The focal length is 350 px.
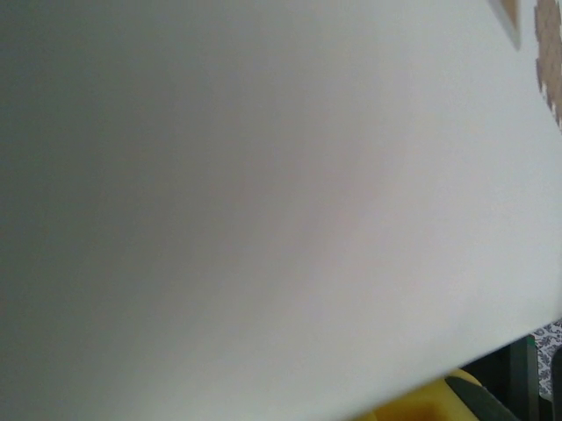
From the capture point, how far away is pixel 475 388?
0.060 metres

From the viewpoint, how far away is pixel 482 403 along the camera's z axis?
0.056 meters

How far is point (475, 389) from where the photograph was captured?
60 mm

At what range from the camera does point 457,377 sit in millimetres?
65
